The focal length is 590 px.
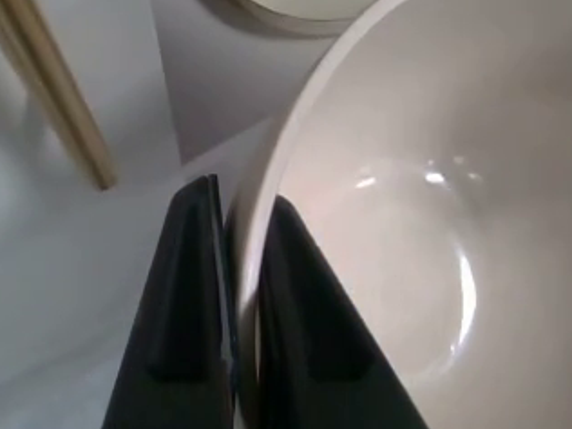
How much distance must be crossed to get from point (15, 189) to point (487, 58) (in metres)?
0.172

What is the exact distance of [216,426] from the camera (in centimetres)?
6.6

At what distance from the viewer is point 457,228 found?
0.603 ft

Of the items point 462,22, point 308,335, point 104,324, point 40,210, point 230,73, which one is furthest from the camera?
point 104,324

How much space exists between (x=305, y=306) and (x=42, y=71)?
0.094m

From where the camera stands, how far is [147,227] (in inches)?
13.86

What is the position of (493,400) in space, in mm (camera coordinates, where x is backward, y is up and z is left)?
(-177, -53, -58)

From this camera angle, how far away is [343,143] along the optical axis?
0.519 feet

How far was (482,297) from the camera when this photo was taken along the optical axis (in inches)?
7.32

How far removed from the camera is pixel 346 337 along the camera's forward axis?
3.16 inches

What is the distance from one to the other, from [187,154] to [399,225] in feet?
0.673

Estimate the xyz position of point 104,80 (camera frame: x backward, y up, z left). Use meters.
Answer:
(-0.202, 0.048, 0.064)

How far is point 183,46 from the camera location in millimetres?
377

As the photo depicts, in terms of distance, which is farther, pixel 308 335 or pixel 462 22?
pixel 462 22

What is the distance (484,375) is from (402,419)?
12.0 cm

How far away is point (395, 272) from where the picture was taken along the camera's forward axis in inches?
6.92

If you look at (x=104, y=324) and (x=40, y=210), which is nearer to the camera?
(x=40, y=210)

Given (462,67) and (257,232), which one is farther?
(462,67)

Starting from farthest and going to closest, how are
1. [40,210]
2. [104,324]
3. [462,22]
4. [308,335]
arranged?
[104,324]
[40,210]
[462,22]
[308,335]

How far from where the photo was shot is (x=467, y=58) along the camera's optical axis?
0.505 feet

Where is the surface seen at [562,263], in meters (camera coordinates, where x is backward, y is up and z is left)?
(-0.180, -0.014, -0.077)

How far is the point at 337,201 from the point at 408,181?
25mm

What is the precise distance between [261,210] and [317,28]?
319 millimetres
